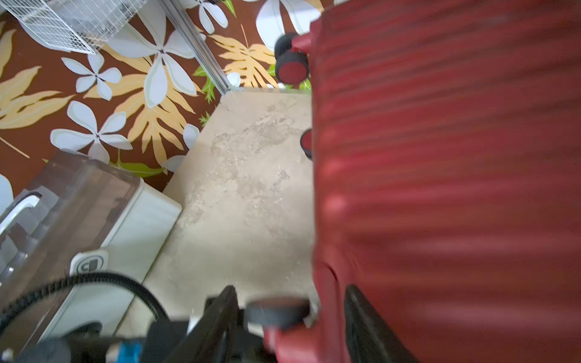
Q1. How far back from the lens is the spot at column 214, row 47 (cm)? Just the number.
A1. 64.5

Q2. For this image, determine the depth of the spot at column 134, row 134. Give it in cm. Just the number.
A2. 55.7

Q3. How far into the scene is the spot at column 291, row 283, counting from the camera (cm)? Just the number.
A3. 36.8

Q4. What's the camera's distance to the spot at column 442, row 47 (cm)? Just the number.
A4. 17.6

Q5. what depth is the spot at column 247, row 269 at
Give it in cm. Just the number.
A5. 40.7

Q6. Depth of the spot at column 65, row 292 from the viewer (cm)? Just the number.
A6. 34.6

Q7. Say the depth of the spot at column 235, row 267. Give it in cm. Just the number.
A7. 41.8

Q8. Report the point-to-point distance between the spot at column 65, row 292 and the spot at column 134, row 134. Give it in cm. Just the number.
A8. 36.5

